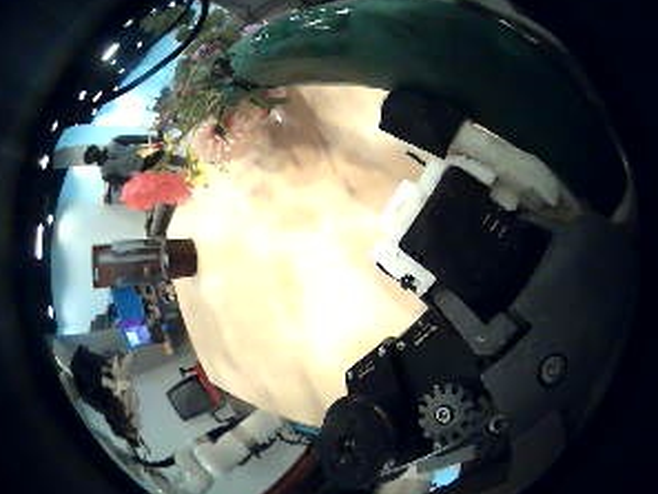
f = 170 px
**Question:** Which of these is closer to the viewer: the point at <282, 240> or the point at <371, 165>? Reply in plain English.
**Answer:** Of the point at <371, 165> and the point at <282, 240>, the one nearer the lens is the point at <371, 165>.

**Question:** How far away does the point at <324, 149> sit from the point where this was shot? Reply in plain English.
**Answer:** The point at <324, 149> sits 0.204 metres from the camera.

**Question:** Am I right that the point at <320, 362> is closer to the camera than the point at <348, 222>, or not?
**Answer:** no

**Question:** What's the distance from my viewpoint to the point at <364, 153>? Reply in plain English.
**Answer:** From where the picture was taken, the point at <364, 153> is about 0.180 metres away.

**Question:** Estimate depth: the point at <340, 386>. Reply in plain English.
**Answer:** Looking through the camera, the point at <340, 386> is about 0.212 metres away.

